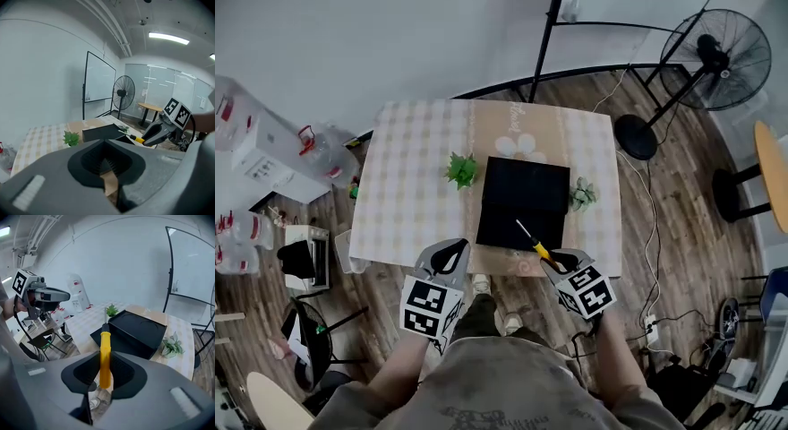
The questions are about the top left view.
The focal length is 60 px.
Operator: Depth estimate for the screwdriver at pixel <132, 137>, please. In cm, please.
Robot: 20.8 cm
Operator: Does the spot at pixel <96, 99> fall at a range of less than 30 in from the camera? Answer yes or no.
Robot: no
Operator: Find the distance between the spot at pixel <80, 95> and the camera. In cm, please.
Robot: 118.0 cm
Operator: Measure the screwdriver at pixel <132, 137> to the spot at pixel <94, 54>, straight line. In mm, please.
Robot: 1195 mm
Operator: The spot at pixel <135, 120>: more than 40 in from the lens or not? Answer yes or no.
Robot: yes
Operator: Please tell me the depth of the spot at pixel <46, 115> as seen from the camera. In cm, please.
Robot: 67.6 cm
